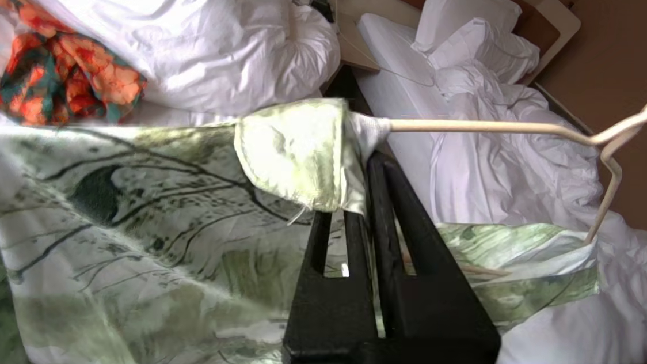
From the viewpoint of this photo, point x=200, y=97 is 0.93 m away.
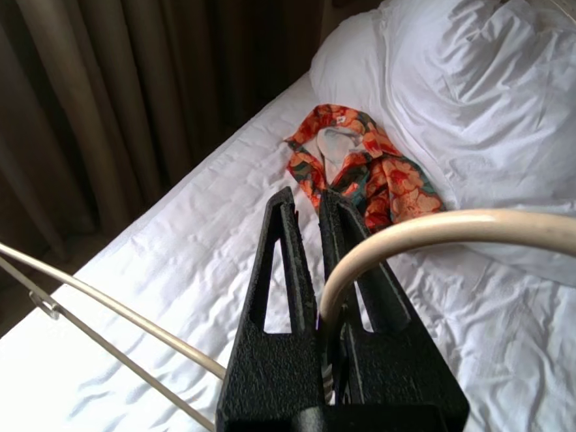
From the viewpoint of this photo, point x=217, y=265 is 0.85 m away.
